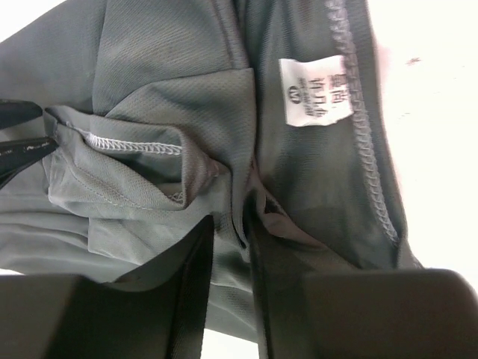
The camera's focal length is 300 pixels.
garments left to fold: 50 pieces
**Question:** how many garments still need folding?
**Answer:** there are 50 pieces left to fold.

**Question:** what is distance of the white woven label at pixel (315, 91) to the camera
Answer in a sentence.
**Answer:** Its depth is about 10.1 centimeters.

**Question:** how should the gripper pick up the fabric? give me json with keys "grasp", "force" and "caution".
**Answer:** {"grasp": "pinch a raised fold or a seamed edge", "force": "gentle but firm", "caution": "lift slowly so the cloth doesn't slip or snag"}

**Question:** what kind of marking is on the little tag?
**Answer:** it has dark printed characters with a small round symbol next to them.

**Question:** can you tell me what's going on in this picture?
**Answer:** a crumpled grey-green piece of fabric is lying on a pale surface, with its seams and a small white tag showing. dark gripper parts stick in from the bottom, and another dark pair of tips is at the left edge by a fold of the cloth.

